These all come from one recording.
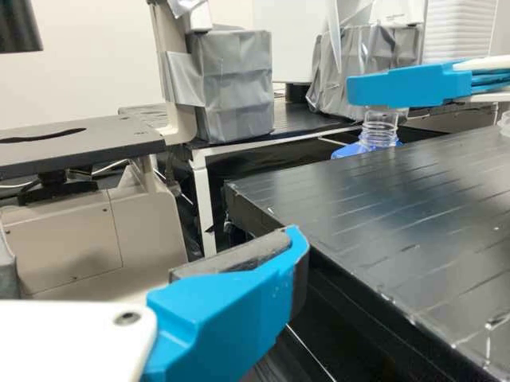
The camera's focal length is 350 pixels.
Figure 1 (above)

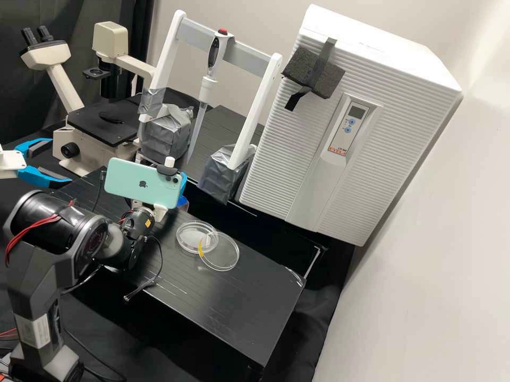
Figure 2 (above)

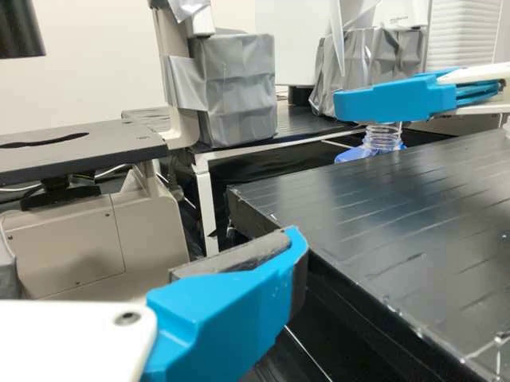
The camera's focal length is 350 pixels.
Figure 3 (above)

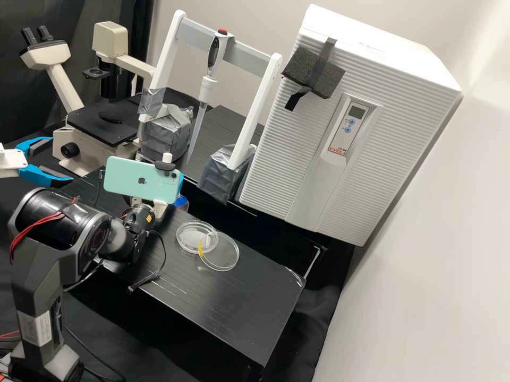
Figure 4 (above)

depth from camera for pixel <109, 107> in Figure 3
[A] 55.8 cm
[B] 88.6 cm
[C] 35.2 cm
B
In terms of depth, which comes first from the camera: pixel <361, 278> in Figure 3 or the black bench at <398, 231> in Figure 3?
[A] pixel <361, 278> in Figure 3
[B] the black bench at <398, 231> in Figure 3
A
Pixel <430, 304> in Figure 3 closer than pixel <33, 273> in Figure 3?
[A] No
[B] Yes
B
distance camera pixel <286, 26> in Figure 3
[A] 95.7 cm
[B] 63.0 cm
B
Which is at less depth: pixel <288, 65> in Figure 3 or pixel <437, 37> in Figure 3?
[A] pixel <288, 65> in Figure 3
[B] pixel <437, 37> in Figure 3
B
